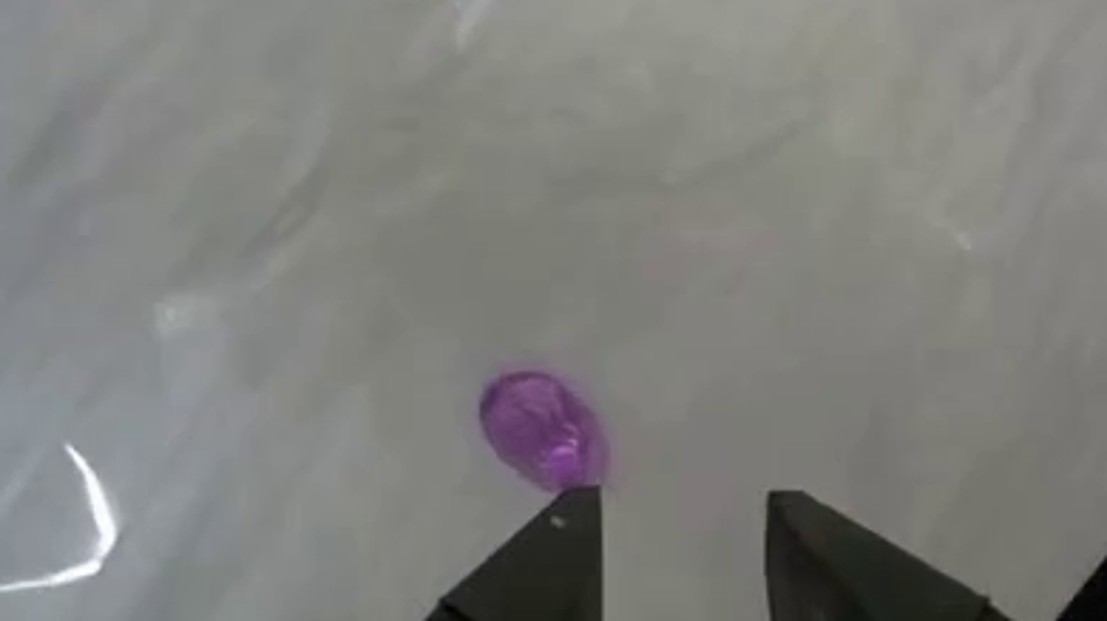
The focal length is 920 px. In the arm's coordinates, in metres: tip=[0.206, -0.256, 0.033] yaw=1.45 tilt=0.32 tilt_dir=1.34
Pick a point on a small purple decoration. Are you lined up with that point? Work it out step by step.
Small purple decoration: pixel (543, 429)
Going straight down, the gripper lands at: (594, 408)
Offset right in the picture ≈ -0.009 m
Offset up in the picture ≈ -0.002 m
Picture right, in the arm's axes = (cos(yaw), sin(yaw)) = (cos(1.45), sin(1.45)) = (0.121, 0.993)
Picture up, in the arm's axes = (-sin(yaw), cos(yaw)) = (-0.993, 0.121)
Move = offset right * picture right + offset up * picture up = -0.009 * (0.121, 0.993) + (-0.002) * (-0.993, 0.121) = (0.001, -0.009) m
Goal = tip + move = (0.206, -0.256) + (0.001, -0.009) = (0.207, -0.265) m
Distance to move = sqrt(0.001^2 + (-0.009)^2) = 0.009 m
Lined up (within 0.02 m)? 0.009 < 0.02, so yes
